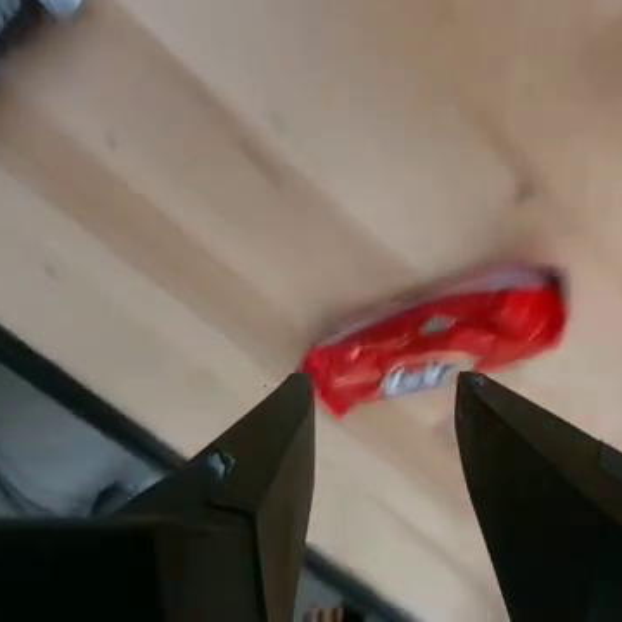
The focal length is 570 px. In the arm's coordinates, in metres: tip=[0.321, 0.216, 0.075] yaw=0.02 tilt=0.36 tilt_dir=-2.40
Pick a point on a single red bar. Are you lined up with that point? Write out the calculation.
Single red bar: pixel (436, 339)
Where the gripper would land: (450, 237)
Gap right in the image: about 0.000 m
Gap up in the image: about -0.025 m
Image right, in the arm's axes = (cos(yaw), sin(yaw)) = (cos(0.02), sin(0.02)) = (1.000, 0.020)
Image up, in the arm's axes = (-sin(yaw), cos(yaw)) = (-0.020, 1.000)
Move = gap right * image right + gap up * image up = 0.000 * (1.000, 0.020) + (-0.025) * (-0.020, 1.000) = (0.001, -0.025) m
Target = tip + move = (0.321, 0.216) + (0.001, -0.025) = (0.322, 0.191) m
Distance to move = sqrt(0.001^2 + (-0.025)^2) = 0.025 m
Lined up (within 0.02 m)? 0.025 >= 0.02, so no
